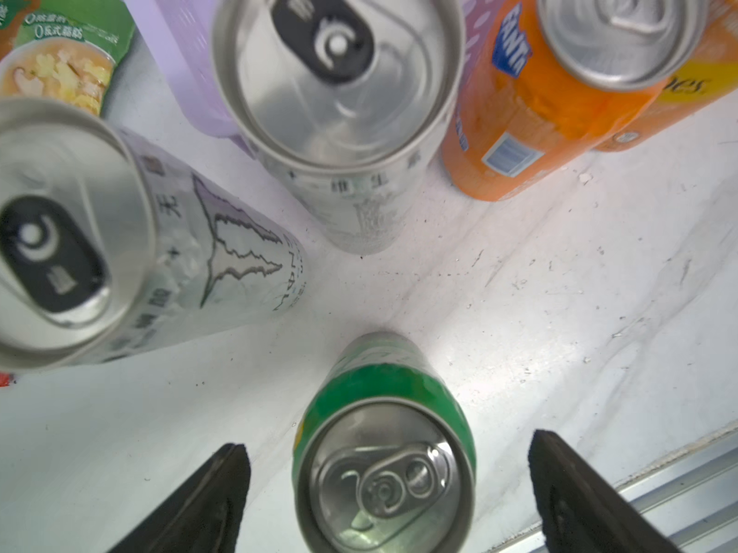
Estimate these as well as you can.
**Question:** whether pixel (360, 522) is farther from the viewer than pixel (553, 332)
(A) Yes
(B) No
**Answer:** (B)

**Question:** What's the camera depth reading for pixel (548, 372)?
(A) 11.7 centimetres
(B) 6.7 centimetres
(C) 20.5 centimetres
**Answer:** (C)

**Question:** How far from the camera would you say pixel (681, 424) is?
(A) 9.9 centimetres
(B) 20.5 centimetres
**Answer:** (B)

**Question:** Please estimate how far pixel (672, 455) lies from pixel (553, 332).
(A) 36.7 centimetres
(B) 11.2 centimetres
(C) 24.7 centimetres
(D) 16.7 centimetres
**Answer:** (B)

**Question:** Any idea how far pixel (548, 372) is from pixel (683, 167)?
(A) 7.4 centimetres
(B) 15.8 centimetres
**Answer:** (B)

